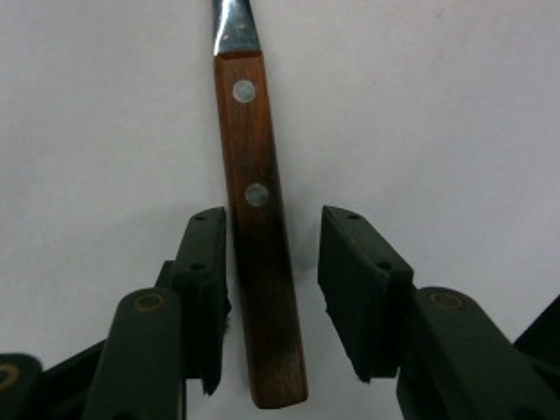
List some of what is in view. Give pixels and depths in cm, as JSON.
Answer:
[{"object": "brown wooden handle", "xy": [257, 221], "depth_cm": 9.7}]

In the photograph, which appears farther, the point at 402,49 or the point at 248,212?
the point at 402,49

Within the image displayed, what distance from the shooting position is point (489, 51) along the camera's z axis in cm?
12.0

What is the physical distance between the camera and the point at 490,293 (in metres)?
0.13

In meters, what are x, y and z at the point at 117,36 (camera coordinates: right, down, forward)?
(-0.044, -0.047, 0.102)

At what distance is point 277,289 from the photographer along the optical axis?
0.337ft

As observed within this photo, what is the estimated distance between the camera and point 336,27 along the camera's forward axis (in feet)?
0.37

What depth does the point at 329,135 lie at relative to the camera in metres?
0.12

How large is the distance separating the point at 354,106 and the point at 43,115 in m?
0.09

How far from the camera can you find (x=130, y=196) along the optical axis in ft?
0.35

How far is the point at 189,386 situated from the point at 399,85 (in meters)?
0.11

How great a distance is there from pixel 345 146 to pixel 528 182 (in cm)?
5.9

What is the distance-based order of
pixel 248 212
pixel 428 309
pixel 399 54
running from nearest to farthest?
pixel 428 309
pixel 248 212
pixel 399 54

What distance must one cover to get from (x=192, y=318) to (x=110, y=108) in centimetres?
6.7

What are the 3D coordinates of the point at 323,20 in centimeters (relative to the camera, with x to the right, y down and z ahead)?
(1.2, -5.3, 11.1)

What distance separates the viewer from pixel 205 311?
2.67 inches

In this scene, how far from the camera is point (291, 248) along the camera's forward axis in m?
0.12
